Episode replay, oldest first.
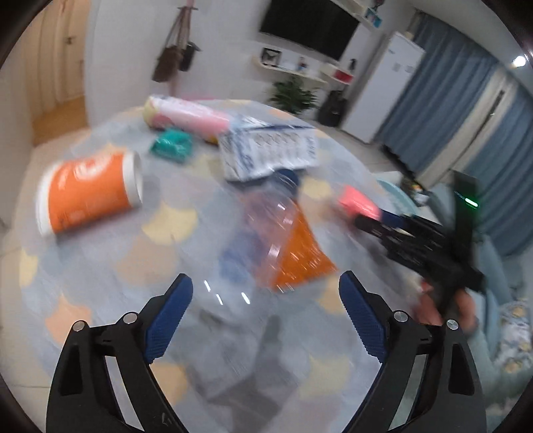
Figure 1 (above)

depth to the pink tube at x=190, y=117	218 mm.
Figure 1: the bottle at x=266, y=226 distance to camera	190 mm.
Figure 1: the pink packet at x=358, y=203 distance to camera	220 mm.
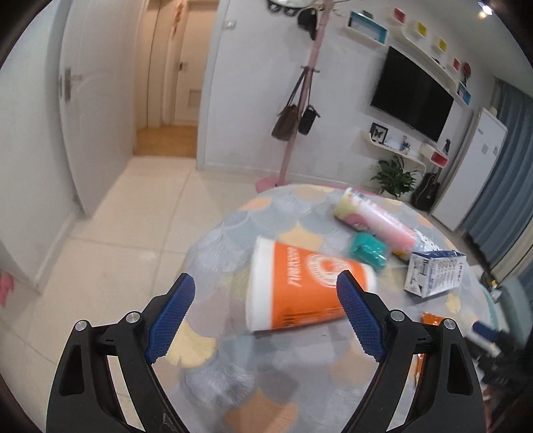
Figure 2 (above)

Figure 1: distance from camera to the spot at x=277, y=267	169 mm.
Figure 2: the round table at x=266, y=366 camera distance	142 mm.
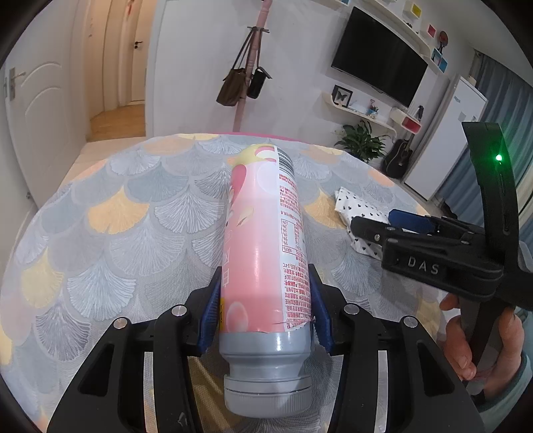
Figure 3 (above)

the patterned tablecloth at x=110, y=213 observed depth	137 mm.
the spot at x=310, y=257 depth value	158 mm.
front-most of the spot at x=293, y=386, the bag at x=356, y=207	The spot at x=293, y=386.
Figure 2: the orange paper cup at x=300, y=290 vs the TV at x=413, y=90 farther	The TV.
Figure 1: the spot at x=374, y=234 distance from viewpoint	206 mm.
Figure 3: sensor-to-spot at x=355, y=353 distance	53 mm.
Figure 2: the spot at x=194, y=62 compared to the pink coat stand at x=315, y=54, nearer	The pink coat stand at x=315, y=54.
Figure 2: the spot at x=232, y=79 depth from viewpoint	1199 mm.
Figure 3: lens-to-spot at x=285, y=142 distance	276 mm.
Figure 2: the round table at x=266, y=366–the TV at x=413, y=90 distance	2121 mm.
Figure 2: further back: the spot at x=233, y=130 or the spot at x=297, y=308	The spot at x=233, y=130.
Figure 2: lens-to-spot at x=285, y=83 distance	1252 mm.
